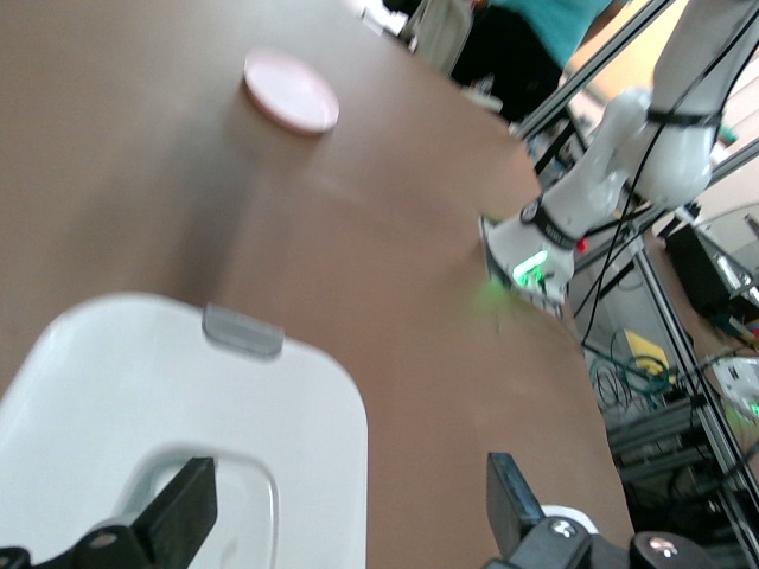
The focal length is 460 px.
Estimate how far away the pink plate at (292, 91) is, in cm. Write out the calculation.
Physical size ~ 19.8 cm
Opposite edges: (246, 59), (334, 127)
Apparent size = sqrt((334 - 246)**2 + (127 - 59)**2) = 111 px
Depth = focal length * physical size / apparent size = 460 * 19.8 / 111 = 82.1 cm
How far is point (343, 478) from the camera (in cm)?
34.5
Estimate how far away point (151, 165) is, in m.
0.600
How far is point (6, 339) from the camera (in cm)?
40.3
